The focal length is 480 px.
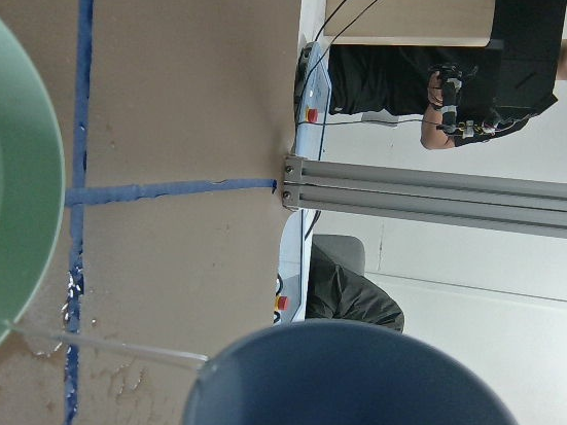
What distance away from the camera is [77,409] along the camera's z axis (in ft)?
0.889

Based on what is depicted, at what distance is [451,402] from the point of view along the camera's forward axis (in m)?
0.164

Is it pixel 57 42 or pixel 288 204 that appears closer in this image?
pixel 57 42

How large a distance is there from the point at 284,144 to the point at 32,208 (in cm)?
45.0

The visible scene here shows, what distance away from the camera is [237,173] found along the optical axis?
46.7cm

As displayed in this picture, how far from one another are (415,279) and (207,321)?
7.160 ft

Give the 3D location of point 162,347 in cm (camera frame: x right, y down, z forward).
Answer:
(-9.2, 10.2, 36.0)

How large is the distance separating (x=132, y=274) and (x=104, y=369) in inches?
2.39

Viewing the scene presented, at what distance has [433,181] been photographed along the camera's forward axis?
0.557m

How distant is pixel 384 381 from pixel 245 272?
1.178 feet

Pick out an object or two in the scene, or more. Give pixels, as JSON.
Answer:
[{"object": "thin clear stream", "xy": [103, 347]}]

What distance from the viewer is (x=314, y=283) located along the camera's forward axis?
141.4cm

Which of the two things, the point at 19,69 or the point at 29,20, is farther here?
the point at 29,20

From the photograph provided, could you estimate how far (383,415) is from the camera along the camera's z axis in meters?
0.174

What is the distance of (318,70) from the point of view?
1.053 metres

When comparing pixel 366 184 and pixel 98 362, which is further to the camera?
pixel 366 184

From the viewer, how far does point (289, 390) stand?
0.175 meters

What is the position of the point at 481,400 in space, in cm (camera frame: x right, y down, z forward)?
(6.7, 6.4, 15.9)
